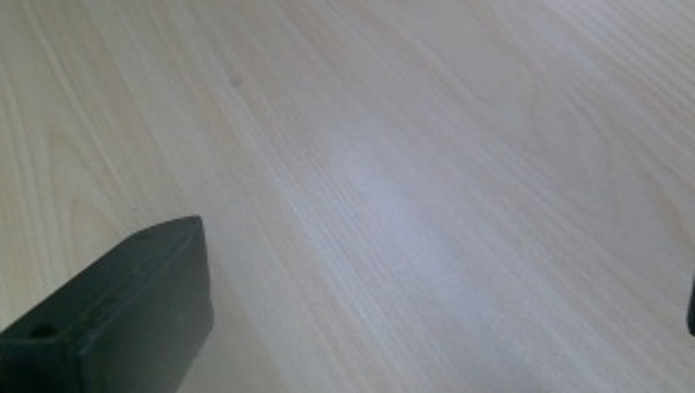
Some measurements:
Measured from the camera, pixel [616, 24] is nine inches away.
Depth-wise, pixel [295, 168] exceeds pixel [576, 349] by two inches.
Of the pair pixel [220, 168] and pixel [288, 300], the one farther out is pixel [220, 168].
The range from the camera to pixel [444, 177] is eight inches.
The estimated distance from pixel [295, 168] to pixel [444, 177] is two inches.
